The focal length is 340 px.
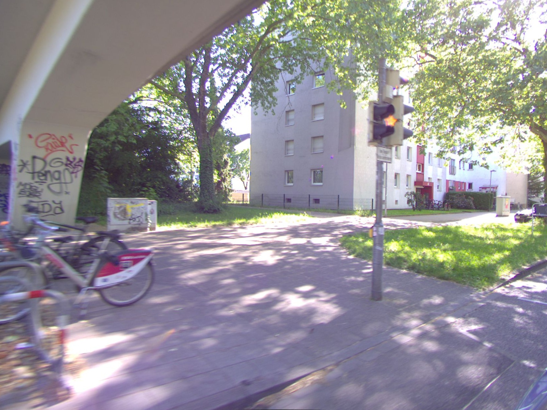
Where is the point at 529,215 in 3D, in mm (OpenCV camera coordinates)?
(15449, 590, 20030)

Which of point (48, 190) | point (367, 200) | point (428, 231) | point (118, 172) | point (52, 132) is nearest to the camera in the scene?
point (52, 132)

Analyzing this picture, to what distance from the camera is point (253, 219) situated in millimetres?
14640

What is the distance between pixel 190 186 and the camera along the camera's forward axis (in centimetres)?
2621

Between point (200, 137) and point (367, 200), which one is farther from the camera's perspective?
point (367, 200)

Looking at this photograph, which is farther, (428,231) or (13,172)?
(428,231)

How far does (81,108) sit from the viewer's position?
8489 mm

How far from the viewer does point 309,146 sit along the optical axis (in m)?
30.1

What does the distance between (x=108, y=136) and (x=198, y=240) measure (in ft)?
37.7

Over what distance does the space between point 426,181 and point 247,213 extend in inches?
945

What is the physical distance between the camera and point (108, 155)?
19667mm

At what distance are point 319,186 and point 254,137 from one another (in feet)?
33.0

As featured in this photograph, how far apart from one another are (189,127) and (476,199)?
3386 cm

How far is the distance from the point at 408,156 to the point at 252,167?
1596 cm

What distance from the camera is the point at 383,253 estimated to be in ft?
27.3

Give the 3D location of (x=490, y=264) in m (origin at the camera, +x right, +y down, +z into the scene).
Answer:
(4.59, 1.21, 7.06)

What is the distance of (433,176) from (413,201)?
39.2ft

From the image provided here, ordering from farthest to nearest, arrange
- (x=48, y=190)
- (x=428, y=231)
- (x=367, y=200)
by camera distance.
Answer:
(x=367, y=200)
(x=428, y=231)
(x=48, y=190)

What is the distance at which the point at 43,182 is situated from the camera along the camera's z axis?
10.1m

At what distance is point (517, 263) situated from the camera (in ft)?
23.6

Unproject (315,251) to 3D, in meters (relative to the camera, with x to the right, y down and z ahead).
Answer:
(1.02, 1.09, 8.27)

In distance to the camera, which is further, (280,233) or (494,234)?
(494,234)

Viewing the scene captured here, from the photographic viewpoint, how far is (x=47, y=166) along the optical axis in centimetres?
996
